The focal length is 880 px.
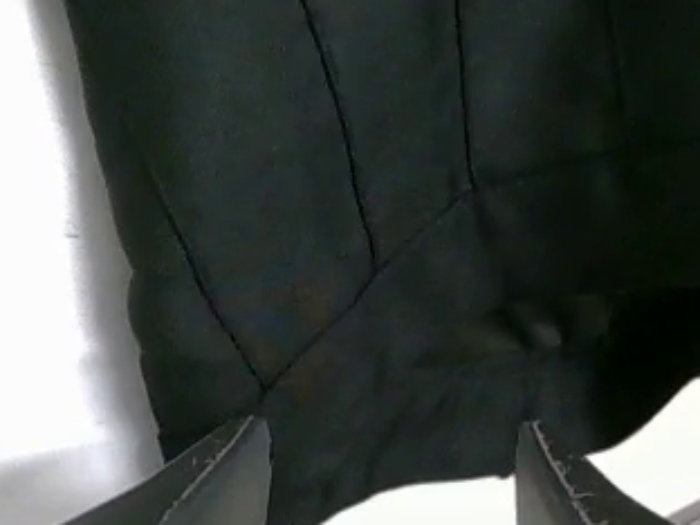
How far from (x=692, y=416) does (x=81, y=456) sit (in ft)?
1.145

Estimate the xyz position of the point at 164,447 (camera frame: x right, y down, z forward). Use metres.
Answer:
(-0.040, 0.040, 0.191)

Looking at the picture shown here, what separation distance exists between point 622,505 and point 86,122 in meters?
0.124

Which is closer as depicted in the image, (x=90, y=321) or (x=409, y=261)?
(x=90, y=321)

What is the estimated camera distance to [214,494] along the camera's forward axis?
114 mm

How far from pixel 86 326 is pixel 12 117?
43 millimetres

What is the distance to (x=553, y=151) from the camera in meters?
0.231

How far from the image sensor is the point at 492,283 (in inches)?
9.56

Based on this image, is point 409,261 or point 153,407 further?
point 409,261

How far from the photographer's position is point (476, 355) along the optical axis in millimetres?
256

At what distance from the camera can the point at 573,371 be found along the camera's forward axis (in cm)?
28.1

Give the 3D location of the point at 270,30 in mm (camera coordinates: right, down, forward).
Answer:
(-15, -45, 179)

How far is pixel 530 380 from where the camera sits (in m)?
0.273

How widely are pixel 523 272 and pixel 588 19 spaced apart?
0.223 ft

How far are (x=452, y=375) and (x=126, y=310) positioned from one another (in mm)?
105

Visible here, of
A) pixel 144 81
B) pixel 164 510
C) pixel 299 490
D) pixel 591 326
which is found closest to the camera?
pixel 164 510

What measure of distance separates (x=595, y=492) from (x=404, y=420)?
14.5cm

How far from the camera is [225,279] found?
185 mm

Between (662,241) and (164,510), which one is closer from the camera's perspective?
(164,510)

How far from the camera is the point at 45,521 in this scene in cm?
18.0

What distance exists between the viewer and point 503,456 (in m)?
0.277

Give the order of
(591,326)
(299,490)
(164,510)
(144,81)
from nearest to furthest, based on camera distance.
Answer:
1. (164,510)
2. (144,81)
3. (299,490)
4. (591,326)

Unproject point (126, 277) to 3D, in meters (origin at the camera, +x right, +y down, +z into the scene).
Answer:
(-0.046, 0.003, 0.186)
